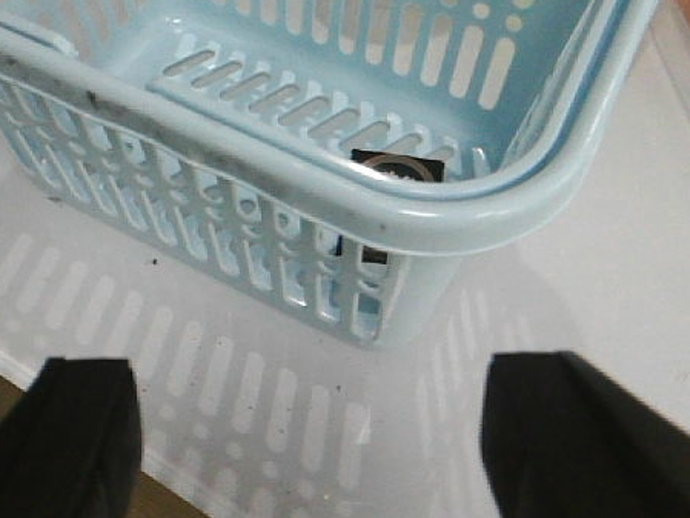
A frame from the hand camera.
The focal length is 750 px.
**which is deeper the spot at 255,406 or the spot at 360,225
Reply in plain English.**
The spot at 255,406 is deeper.

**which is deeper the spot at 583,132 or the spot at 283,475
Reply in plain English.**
The spot at 283,475 is deeper.

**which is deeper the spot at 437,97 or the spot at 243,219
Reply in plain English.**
The spot at 437,97 is deeper.

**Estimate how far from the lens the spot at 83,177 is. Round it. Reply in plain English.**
Estimated at 0.38 meters.

